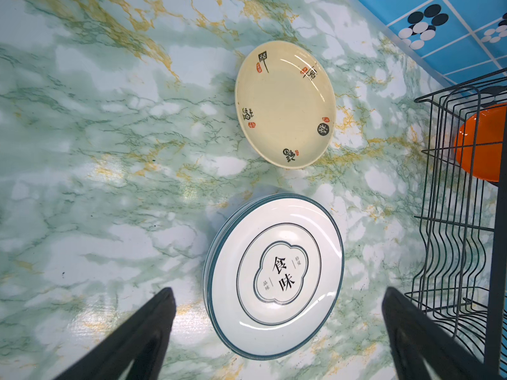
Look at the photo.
For the TCP to aim directly at the cream plate located at (284, 92), the required in-plane correction is 1 centimetre right and 5 centimetres up.
Measured along the approach axis, the fingertips are short of the cream plate located at (284, 92) by 25 centimetres.
